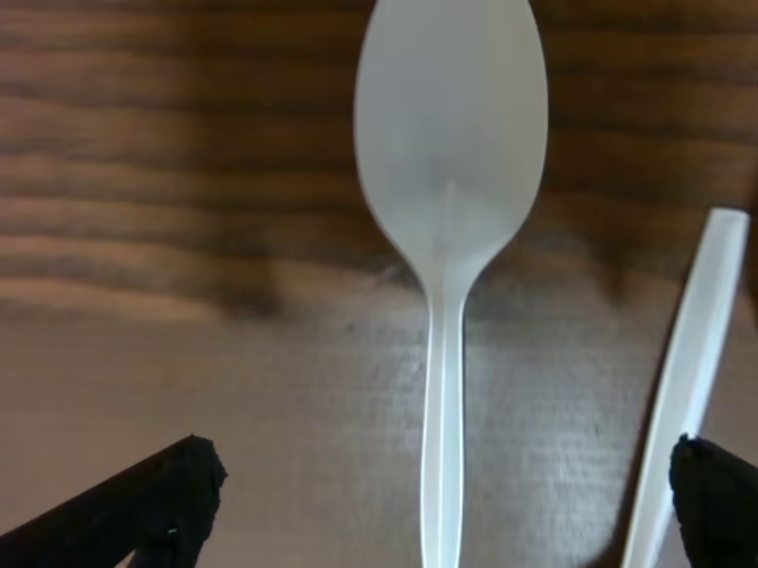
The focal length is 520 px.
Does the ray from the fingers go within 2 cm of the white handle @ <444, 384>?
yes

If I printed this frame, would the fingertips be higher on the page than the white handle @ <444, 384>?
no

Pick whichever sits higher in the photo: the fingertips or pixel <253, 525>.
the fingertips

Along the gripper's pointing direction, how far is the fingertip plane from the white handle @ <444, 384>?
3.4 cm

